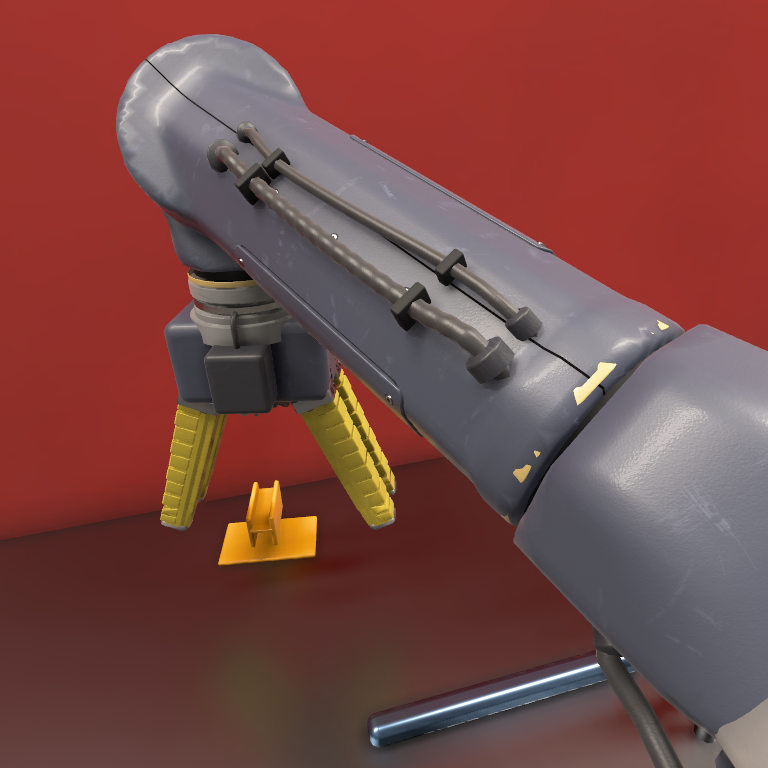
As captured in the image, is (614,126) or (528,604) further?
(614,126)

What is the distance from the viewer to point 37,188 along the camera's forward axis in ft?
1.258

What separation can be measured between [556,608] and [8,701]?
1.229 ft

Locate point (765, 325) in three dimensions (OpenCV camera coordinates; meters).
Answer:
(0.429, -0.066, 0.616)

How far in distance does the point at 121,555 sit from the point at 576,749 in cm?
37.4

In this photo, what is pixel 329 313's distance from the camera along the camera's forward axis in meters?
0.193

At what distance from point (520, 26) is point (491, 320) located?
0.373m

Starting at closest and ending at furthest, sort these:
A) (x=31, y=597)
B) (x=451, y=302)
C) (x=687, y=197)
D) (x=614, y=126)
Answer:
(x=451, y=302), (x=31, y=597), (x=614, y=126), (x=687, y=197)

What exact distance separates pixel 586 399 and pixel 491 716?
27.9cm

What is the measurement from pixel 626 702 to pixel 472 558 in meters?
0.318

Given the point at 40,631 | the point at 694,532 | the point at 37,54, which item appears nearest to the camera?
the point at 694,532

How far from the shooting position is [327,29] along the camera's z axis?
387 millimetres

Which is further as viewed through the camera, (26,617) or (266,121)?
(26,617)

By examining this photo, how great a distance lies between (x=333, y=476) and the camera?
0.554m

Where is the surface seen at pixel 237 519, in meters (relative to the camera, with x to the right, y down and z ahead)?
(-0.135, 0.125, 0.503)

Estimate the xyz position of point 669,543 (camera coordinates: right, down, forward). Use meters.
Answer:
(0.059, 0.033, 0.112)

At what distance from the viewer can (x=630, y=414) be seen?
0.126 m

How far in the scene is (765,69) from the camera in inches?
19.05

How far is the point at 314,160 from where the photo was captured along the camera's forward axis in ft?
0.676

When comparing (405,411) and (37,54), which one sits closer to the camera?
(405,411)

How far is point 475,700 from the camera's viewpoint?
0.326 metres

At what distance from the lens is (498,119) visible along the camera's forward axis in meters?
0.444

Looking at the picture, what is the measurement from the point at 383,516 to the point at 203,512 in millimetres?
229
